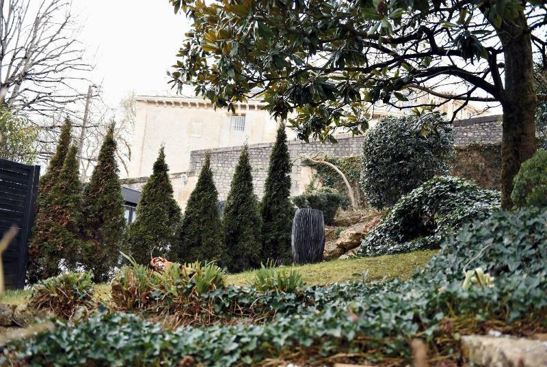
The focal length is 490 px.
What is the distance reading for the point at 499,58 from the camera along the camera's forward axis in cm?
930

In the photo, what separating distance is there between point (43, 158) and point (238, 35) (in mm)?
11418

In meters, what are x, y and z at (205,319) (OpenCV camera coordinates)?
(-0.58, 1.16, 4.17)

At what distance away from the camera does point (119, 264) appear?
8289 mm

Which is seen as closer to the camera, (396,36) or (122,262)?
(396,36)

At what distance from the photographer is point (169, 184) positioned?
8984 millimetres

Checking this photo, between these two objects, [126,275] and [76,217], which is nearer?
[126,275]

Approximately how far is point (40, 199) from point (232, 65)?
4707 millimetres

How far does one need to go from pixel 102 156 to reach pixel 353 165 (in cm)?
918

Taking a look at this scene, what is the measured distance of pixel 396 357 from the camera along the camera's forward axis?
2.50 m

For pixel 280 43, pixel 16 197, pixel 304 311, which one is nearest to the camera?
pixel 304 311

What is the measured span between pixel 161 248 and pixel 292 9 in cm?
558

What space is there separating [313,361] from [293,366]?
11cm

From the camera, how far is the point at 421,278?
3555 millimetres

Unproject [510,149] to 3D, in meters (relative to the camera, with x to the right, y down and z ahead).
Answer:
(2.61, -0.38, 5.41)

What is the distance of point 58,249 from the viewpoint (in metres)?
7.47

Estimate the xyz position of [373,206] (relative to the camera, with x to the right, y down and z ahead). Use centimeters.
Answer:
(234, 53, 1144)

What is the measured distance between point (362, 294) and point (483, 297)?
55.5 inches

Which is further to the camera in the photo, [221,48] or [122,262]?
[122,262]

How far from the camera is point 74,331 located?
2.89m

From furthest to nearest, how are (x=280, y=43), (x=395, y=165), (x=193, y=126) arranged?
(x=193, y=126) → (x=395, y=165) → (x=280, y=43)

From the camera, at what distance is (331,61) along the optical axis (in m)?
4.45

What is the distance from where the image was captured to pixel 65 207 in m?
7.78
